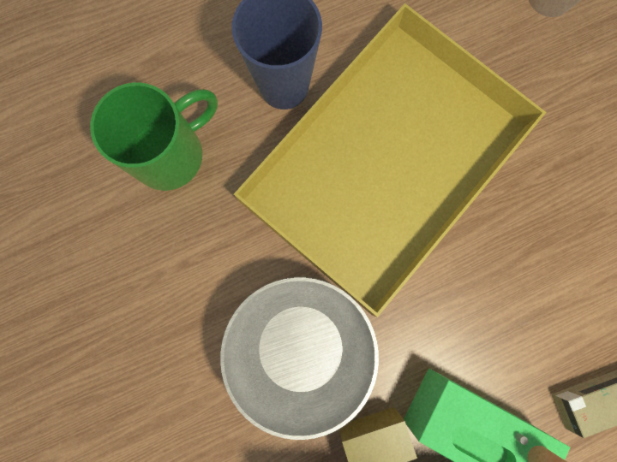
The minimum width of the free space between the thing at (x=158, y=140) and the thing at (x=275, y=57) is 1.6 inches.
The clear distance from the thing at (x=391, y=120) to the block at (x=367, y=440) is 3.6 inches.
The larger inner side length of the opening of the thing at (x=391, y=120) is 10.1 inches.
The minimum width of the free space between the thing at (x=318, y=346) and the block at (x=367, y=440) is 0.6 inches.
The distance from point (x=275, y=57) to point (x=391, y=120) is 5.5 inches.
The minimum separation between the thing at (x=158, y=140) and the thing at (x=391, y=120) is 2.2 inches.
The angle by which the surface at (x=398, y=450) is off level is 0°.
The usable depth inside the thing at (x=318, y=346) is 2.3 inches.
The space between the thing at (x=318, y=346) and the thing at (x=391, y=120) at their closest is 0.2 inches.
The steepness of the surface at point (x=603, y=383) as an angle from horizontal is 89°.
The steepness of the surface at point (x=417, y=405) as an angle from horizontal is 90°.
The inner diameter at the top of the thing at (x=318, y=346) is 5.2 inches.
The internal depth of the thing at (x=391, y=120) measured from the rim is 1.4 inches.
